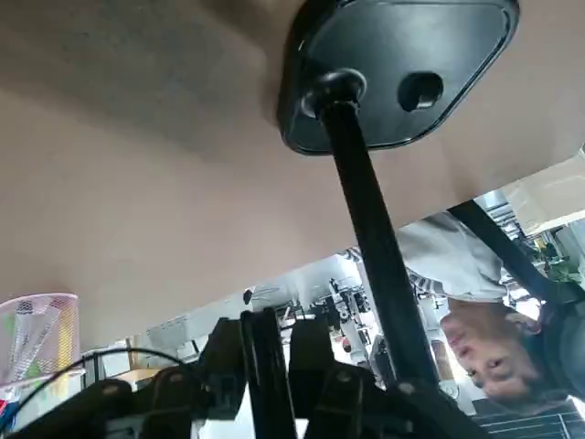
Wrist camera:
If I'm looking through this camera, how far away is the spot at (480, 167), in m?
0.429 m, roughly.
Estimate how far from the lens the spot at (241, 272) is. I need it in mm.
It's 573 mm away.
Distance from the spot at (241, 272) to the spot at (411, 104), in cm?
41.9 cm or so.
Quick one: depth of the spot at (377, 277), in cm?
Approximately 16.6 cm.
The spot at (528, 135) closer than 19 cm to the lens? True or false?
False.
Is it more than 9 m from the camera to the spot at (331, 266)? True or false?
False.
